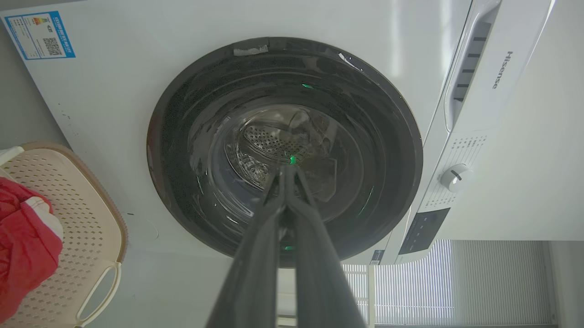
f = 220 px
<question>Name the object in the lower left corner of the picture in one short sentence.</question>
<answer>It is a beige laundry basket with red fabric in it.</answer>
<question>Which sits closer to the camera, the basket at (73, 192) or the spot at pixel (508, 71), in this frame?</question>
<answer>The spot at pixel (508, 71).</answer>
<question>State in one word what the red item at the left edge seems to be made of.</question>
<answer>Fabric</answer>
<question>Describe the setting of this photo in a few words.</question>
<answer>A home laundry area</answer>
